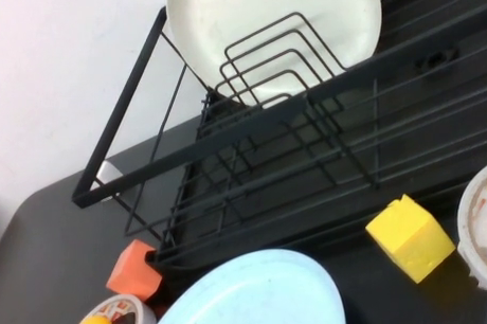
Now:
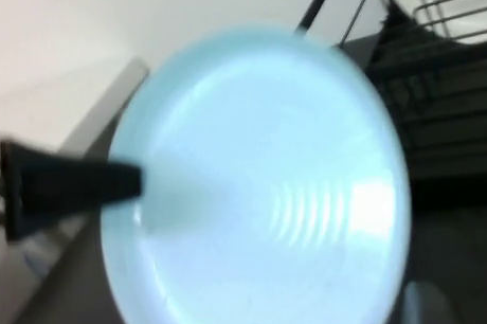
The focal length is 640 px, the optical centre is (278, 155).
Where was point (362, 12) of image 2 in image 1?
[178, 97]
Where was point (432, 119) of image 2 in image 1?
[256, 186]
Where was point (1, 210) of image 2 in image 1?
out of view
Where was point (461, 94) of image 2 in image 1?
[278, 158]
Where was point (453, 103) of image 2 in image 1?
[273, 167]
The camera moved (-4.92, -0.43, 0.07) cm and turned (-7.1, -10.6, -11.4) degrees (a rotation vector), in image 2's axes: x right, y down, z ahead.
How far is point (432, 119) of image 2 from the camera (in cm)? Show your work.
Match in image 1: (256, 186)
Lens distortion: small
Corrected for the turn = (256, 186) rotated by (7.1, 10.6, 11.4) degrees = (377, 114)
Parallax in x = 377 - 432 = -55 px
Pixels from centre = 377 - 278 = 99 px
Depth = (focal length * move right - pixels from centre * move ahead) / parallax = (640 * (-4.92) - 99 * 0.07) / (-55) = (-3148.8 - 6.93) / (-55) = -3155.73 / (-55) = 57.4 cm
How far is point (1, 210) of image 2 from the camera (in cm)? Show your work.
Match in image 1: out of view, so can't triangulate
Estimated depth ≈ 32.5 cm
